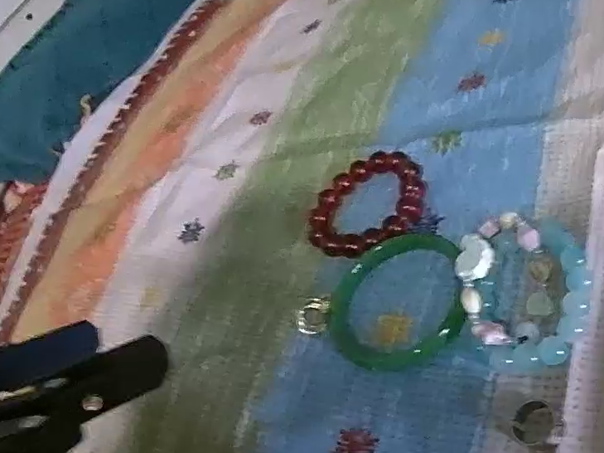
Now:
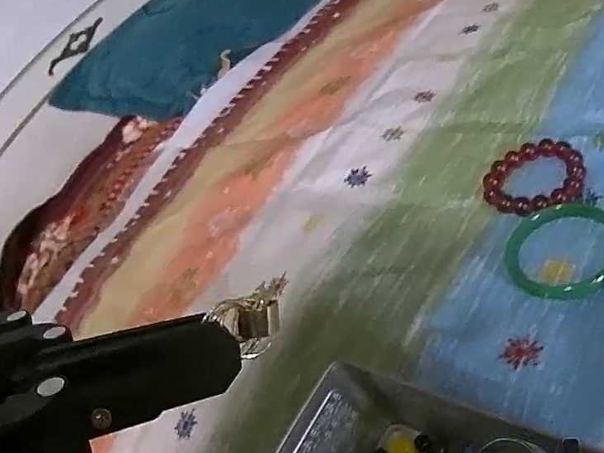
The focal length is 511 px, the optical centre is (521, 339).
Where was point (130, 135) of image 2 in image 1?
[11, 203]
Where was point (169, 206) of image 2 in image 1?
[40, 283]
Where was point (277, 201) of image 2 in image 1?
[122, 270]
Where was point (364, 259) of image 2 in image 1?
[194, 337]
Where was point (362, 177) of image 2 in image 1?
[195, 230]
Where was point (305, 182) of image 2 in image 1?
[144, 243]
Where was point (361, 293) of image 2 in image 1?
[192, 382]
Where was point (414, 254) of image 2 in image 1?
[241, 325]
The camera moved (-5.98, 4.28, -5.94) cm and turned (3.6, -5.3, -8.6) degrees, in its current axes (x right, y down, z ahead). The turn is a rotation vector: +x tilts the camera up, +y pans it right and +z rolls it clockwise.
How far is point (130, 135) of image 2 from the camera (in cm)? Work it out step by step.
In image 1: (11, 203)
Lens distortion: too large to triangulate
Depth by eye ~ 58.8 cm
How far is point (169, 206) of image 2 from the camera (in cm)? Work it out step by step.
In image 1: (40, 283)
Lens distortion: too large to triangulate
Depth by eye ~ 44.9 cm
